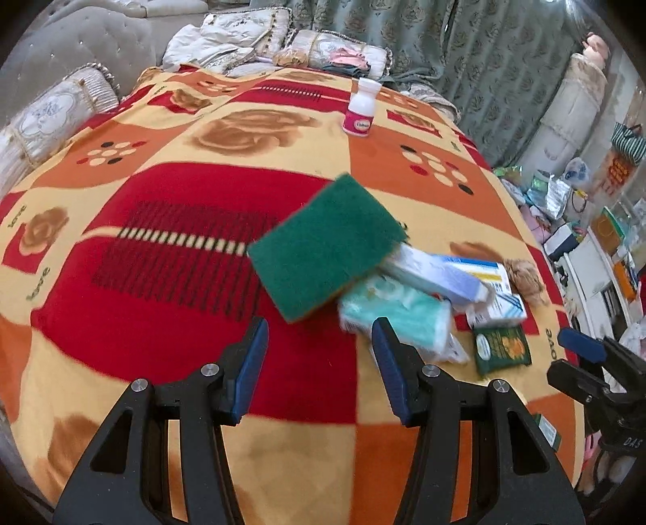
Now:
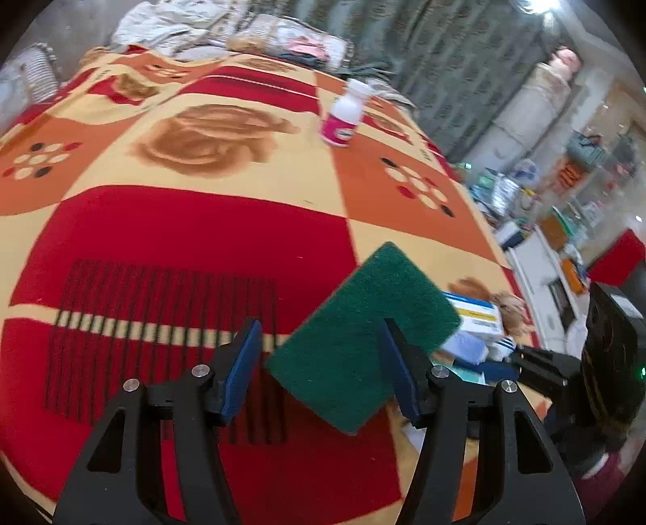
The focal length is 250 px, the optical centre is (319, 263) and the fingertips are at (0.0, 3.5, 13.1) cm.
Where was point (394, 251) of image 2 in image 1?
[347, 178]
